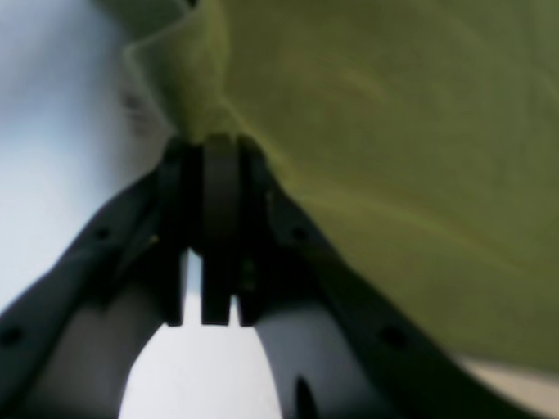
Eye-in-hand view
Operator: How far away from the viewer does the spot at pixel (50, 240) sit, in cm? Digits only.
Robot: 11.9
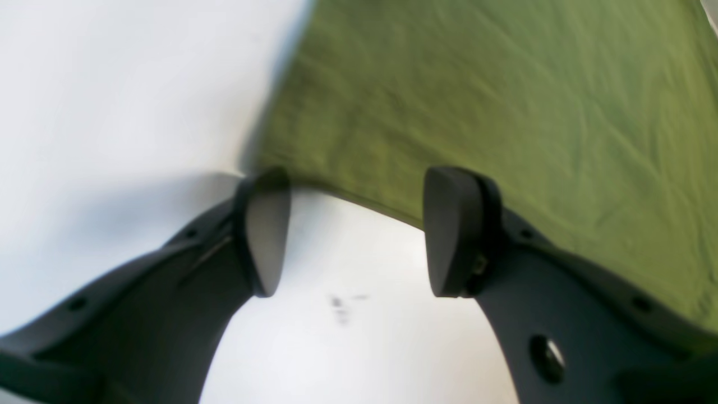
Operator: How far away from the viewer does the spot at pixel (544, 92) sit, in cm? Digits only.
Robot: 21.0
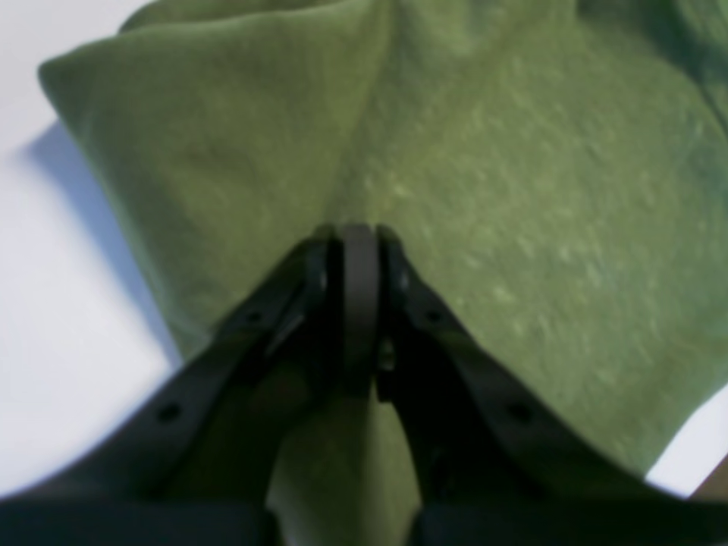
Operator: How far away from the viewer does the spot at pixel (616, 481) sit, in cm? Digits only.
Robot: 5.3
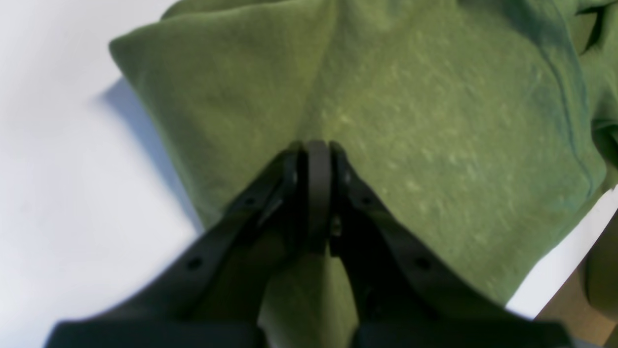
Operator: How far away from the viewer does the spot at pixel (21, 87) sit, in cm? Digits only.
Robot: 10.2
